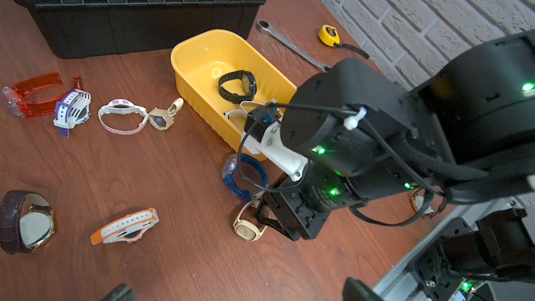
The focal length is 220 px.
If this picture were projected onto a translucent screen, which side would the storage box at [104, 7] be on for someone watching from behind it: right or left? Answer: right
Panning which way, left or right, would be sensible if you want the storage box at [104, 7] centred in the shot? Answer: left
